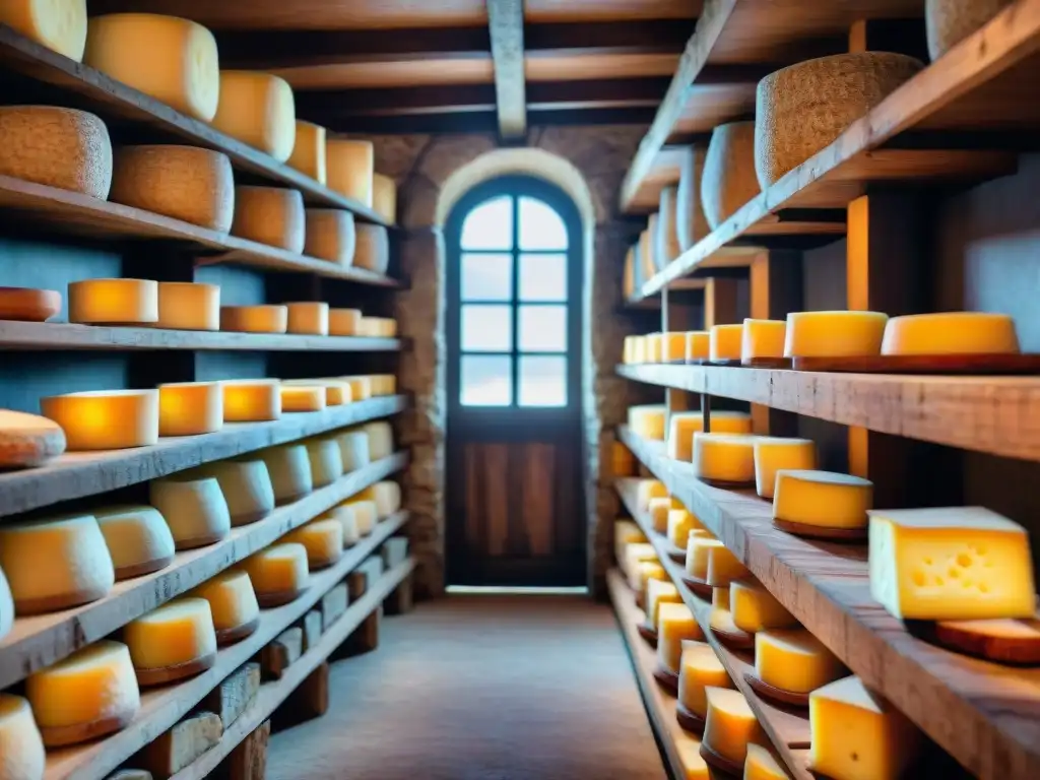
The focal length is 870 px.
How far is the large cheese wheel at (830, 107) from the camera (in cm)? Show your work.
Endpoints: (757, 179), (923, 64)
Real span ≈ 40.7 cm
Span in pixels = √((923 − 757)² + (179 − 64)²) = 202 px
Distance from the camera = focal length × real span / span in pixels = 870 × 40.7 / 202 = 175.3 cm
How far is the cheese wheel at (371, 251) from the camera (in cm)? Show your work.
Endpoints: (372, 224), (372, 271)
Real span ≈ 22.8 cm
Span in pixels = 271 − 224 = 47 px
Distance from the camera = focal length × real span / span in pixels = 870 × 22.8 / 47 = 422.0 cm
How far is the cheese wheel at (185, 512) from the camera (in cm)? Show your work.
Endpoints: (150, 503), (227, 504)
Real span ≈ 20.6 cm
Span in pixels = √((227 − 150)² + (504 − 503)²) = 77 px
Distance from the camera = focal length × real span / span in pixels = 870 × 20.6 / 77 = 232.8 cm
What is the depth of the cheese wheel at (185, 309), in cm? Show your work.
Endpoints: (158, 306), (220, 306)
Real span ≈ 17.8 cm
Span in pixels = 220 − 158 = 62 px
Distance from the camera = focal length × real span / span in pixels = 870 × 17.8 / 62 = 249.8 cm
